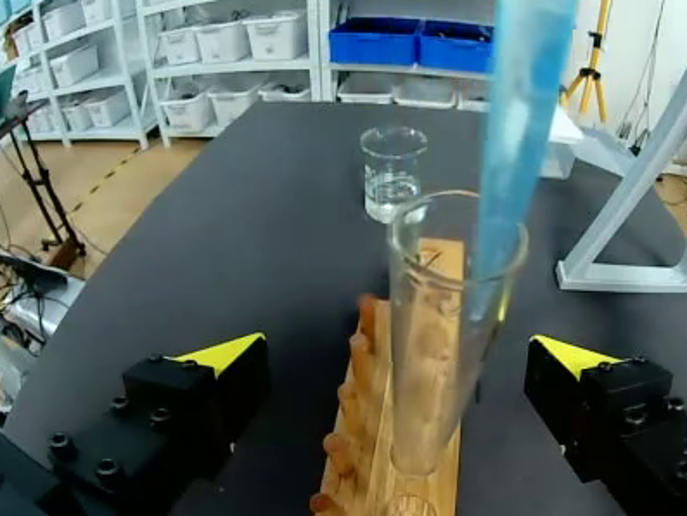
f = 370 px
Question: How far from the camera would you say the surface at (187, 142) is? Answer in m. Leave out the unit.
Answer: 2.25

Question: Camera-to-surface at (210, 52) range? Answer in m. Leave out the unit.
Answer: 1.73

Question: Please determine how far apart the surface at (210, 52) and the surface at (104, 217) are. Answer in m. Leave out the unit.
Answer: 1.09

